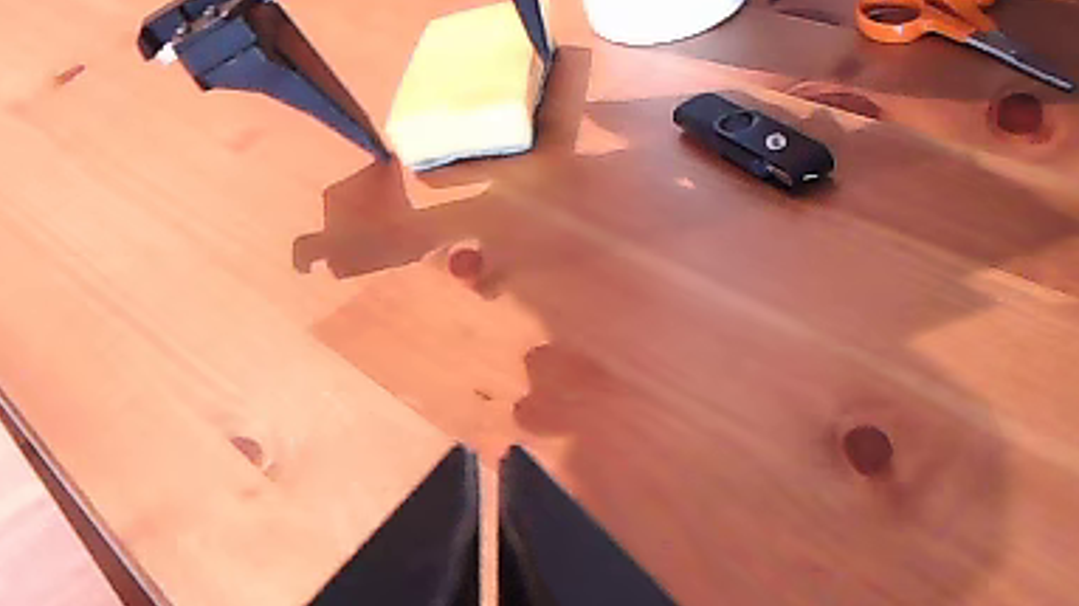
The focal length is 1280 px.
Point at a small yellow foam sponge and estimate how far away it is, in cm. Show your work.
Location: (469, 91)
Opposite edges: (394, 99), (544, 71)
Size in pixels = sqrt((544 - 394)**2 + (99 - 71)**2) = 153 px
Real size ~ 6.0 cm
Depth = focal length * real size / size in pixels = 1280 * 6.0 / 153 = 50.2 cm
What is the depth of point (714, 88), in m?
0.493
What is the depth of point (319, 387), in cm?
41.1
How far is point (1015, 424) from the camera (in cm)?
32.0
